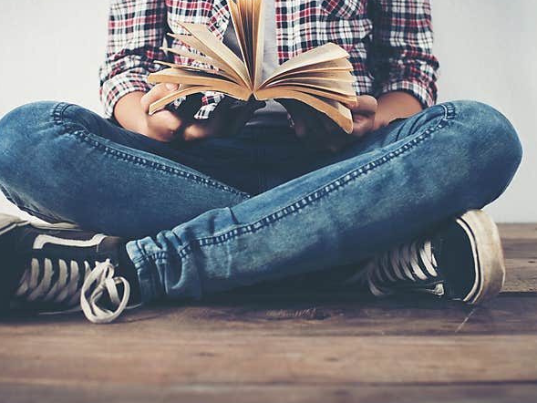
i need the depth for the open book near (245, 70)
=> Measured from the camera, the open book near (245, 70) is 82.2 centimetres away.
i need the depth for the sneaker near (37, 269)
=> Measured from the camera, the sneaker near (37, 269) is 84.8 centimetres away.
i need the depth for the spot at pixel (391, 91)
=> Measured from the camera, the spot at pixel (391, 91) is 114.8 centimetres away.
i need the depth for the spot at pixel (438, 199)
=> Measured from the camera, the spot at pixel (438, 199) is 88.6 centimetres away.
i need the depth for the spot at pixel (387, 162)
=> Measured from the camera, the spot at pixel (387, 162) is 87.8 centimetres away.
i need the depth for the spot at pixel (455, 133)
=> Measured from the camera, the spot at pixel (455, 133) is 89.0 centimetres away.
